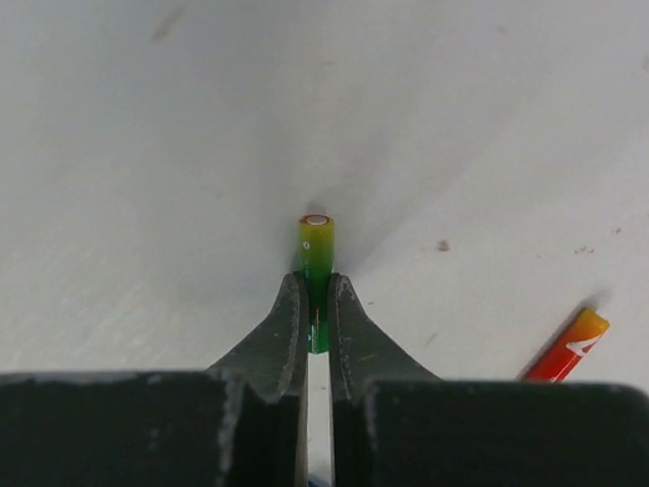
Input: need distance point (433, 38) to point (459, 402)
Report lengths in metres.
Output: 0.121 m.
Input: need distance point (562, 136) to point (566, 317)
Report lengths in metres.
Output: 0.073 m.
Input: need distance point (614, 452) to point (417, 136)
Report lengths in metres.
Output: 0.120 m.
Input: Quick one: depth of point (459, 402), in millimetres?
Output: 34 mm.
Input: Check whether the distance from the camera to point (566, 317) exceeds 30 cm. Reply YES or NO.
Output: NO.
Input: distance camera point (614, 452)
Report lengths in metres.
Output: 0.032 m.
